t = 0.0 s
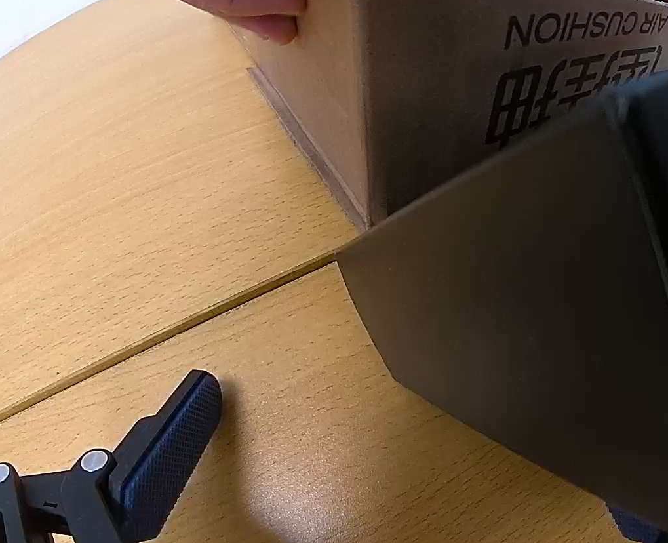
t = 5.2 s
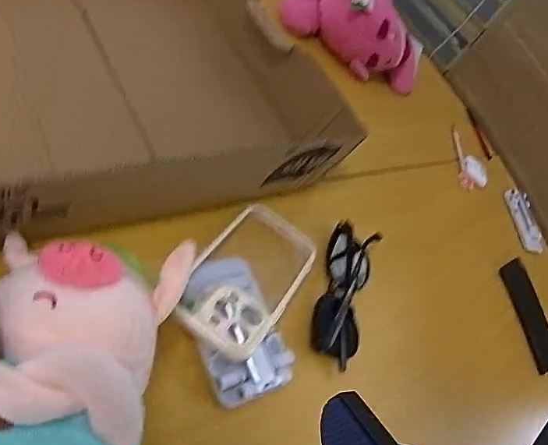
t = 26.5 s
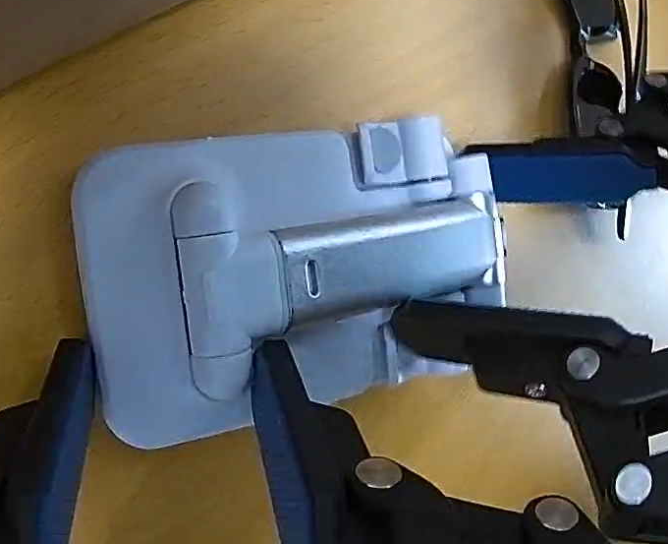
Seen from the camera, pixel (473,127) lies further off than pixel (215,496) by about 4.7 cm.
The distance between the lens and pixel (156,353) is 11.1 cm.
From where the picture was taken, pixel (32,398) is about 11.3 cm away.
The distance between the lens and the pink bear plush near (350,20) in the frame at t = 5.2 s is 59.2 cm.
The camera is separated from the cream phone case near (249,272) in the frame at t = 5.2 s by 37.2 cm.
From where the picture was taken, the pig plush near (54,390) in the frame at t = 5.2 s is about 18.5 cm away.
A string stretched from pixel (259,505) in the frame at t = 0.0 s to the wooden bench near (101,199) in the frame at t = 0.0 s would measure 15.0 cm.
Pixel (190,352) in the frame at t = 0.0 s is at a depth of 12.1 cm.
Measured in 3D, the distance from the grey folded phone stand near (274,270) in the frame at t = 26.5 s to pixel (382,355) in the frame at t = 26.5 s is 3.7 cm.
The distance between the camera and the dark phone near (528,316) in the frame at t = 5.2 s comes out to 59.7 cm.
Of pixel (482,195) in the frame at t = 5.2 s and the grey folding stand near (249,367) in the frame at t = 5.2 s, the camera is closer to the grey folding stand near (249,367) in the frame at t = 5.2 s.
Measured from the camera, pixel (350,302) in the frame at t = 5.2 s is 39.7 cm away.
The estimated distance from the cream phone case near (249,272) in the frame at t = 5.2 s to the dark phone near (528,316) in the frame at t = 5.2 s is 45.5 cm.
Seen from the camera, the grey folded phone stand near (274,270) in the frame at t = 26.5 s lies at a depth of 11.8 cm.
